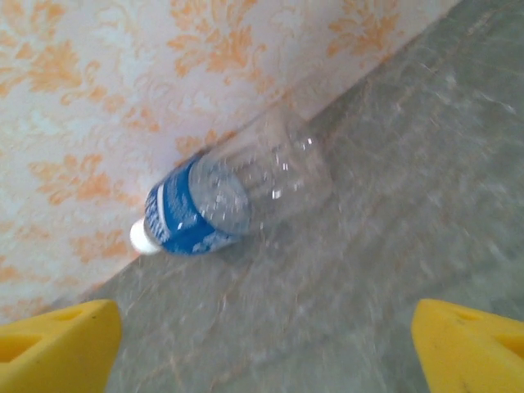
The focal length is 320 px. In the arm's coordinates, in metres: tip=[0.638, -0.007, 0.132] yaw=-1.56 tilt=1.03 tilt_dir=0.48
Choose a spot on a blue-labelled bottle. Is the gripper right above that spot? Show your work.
Blue-labelled bottle: pixel (229, 196)
Spot straight below the gripper: (383, 324)
Gap right in the image ~ -0.075 m
Gap up in the image ~ 0.078 m
Image right, in the arm's axes = (cos(yaw), sin(yaw)) = (cos(-1.56), sin(-1.56)) = (0.011, -1.000)
Image up, in the arm's axes = (-sin(yaw), cos(yaw)) = (1.000, 0.011)
Move = gap right * image right + gap up * image up = -0.075 * (0.011, -1.000) + 0.078 * (1.000, 0.011) = (0.077, 0.076) m
New position = tip + move = (0.638, -0.007) + (0.077, 0.076) = (0.715, 0.069) m
Distance to move = sqrt(0.077**2 + 0.076**2) = 0.108 m
Lined up (within 0.02 m)? 0.108 >= 0.02, so no
